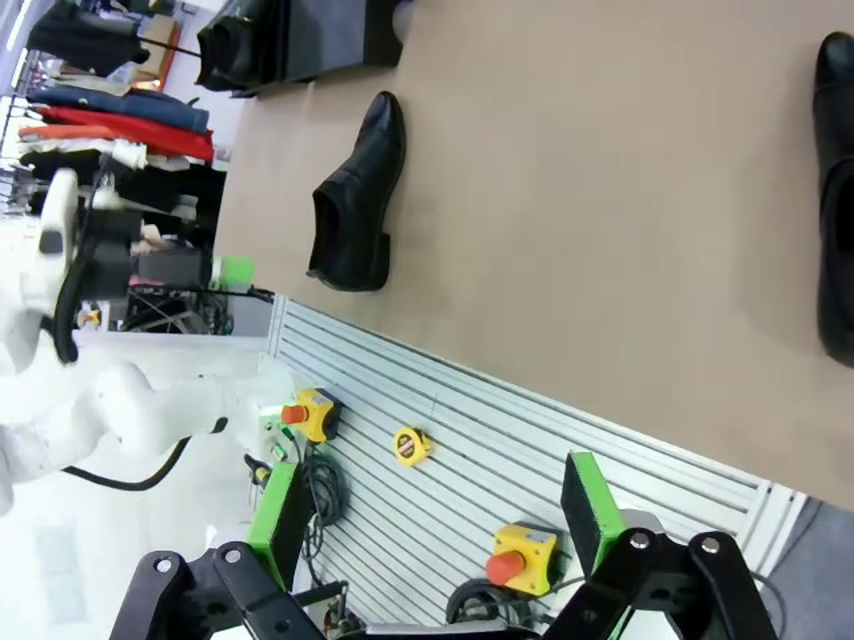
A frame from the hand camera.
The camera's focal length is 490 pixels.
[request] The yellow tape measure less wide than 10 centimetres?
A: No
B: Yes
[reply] B: Yes
